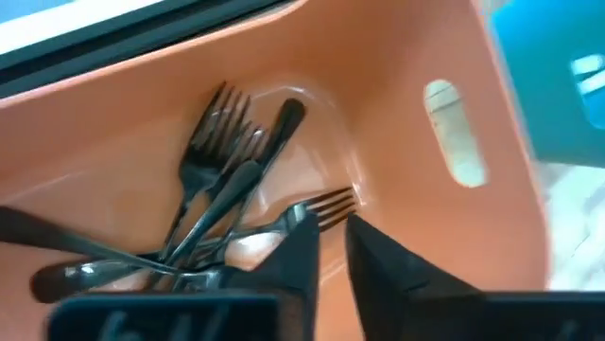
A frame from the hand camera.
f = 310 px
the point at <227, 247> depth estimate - 20.2 cm
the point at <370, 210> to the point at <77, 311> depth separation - 20.5 cm
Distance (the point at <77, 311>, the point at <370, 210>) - 22.0 cm
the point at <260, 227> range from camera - 20.8 cm
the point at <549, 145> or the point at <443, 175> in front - the point at <443, 175>
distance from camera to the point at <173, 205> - 19.1 cm
